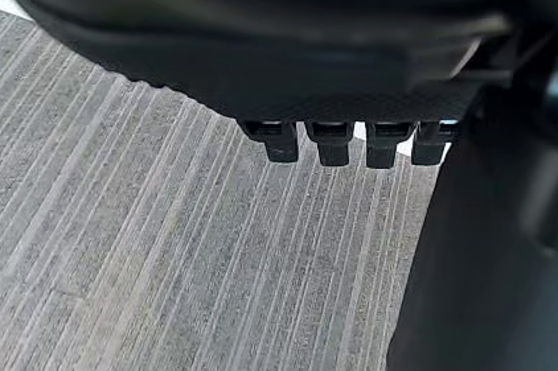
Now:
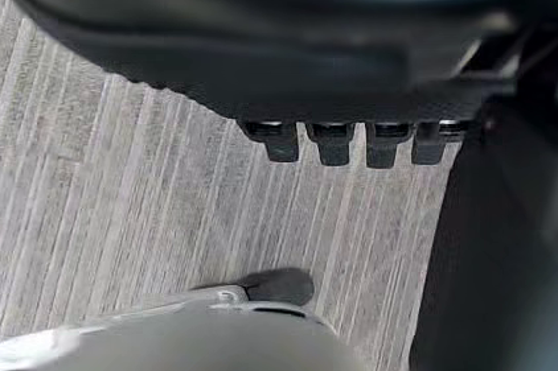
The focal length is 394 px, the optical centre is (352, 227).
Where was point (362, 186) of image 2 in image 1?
[363, 317]
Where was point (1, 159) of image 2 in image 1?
[7, 294]
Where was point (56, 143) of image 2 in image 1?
[63, 280]
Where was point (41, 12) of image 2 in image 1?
on the gripper
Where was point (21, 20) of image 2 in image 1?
[58, 176]
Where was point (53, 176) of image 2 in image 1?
[53, 312]
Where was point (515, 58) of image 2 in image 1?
on the gripper
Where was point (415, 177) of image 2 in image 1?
hidden
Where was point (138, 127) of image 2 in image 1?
[145, 263]
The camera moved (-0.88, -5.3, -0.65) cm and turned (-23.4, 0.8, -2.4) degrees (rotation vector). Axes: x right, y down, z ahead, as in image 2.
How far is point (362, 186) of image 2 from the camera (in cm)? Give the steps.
Match in image 1: (363, 317)
Lens distortion: small
Corrected for the turn = (363, 317) rotated by (23.4, -0.8, 2.4) degrees = (357, 154)
Disparity in y = 154 - 186 = -32 px
Pixels from centre = 154 - 227 = -73 px
Depth = (focal length * move down - pixels from centre * move ahead) / disparity = (394 * (-5.3) - (-73) * (-0.65)) / (-32) = (-2088.2 - 47.45) / (-32) = -2135.65 / (-32) = 66.7 cm
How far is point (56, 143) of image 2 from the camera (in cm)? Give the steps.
Match in image 1: (63, 280)
Lens distortion: small
Corrected for the turn = (63, 280) rotated by (23.4, -0.8, 2.4) degrees = (45, 102)
Disparity in y = 102 - 143 = -41 px
Pixels from centre = 102 - 227 = -125 px
Depth = (focal length * move down - pixels from centre * move ahead) / disparity = (394 * (-5.3) - (-125) * (-0.65)) / (-41) = (-2088.2 - 81.25) / (-41) = -2169.45 / (-41) = 52.9 cm
